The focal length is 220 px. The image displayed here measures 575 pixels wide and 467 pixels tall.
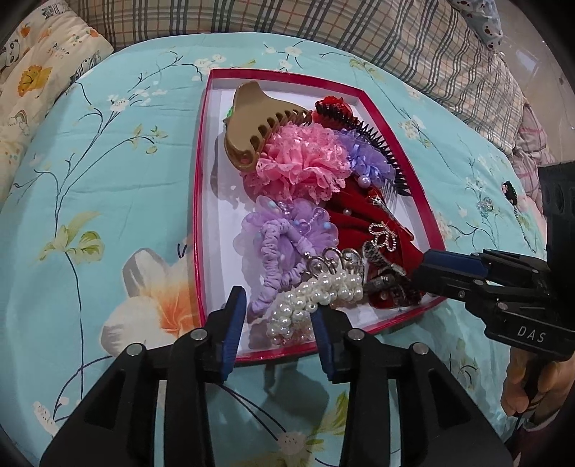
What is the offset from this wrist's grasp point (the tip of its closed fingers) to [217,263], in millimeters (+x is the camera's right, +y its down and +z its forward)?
(-39, -16, 13)

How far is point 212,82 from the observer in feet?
0.69

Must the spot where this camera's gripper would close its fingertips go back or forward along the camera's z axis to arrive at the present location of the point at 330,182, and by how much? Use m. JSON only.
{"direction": "forward", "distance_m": 0.023}

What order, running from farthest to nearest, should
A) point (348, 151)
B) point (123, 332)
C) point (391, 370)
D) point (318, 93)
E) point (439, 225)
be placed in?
point (318, 93)
point (439, 225)
point (348, 151)
point (123, 332)
point (391, 370)

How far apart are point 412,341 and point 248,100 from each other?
242mm

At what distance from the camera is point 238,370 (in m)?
0.11

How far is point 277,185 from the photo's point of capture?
6.05 inches

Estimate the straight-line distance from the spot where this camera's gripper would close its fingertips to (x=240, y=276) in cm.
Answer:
2.8

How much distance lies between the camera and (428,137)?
0.29 m

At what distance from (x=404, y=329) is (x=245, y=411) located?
0.448 ft

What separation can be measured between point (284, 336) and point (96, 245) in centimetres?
14.7

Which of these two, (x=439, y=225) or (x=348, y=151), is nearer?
(x=348, y=151)

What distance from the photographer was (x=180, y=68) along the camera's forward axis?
210 mm

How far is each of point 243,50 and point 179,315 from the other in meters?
0.35

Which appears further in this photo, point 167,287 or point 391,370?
point 167,287

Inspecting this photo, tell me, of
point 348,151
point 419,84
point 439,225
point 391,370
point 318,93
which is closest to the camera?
point 391,370

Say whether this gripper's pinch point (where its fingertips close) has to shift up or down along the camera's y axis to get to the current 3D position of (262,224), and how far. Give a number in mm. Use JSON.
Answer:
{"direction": "up", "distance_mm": 41}

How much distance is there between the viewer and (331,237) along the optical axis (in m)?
0.15

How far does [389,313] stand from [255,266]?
0.371 feet

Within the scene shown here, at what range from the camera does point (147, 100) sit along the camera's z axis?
0.616 feet

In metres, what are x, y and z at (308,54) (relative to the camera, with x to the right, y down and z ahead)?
(0.051, -0.287, 0.263)

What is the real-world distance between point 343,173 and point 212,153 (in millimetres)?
113

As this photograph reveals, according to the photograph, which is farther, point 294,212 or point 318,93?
point 318,93

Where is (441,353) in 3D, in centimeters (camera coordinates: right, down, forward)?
(15.4, 11.1, 14.1)

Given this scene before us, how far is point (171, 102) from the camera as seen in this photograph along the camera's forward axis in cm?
19.5

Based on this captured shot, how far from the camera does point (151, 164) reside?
6.49 inches

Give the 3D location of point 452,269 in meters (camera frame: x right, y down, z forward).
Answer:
(0.113, 0.022, 0.107)
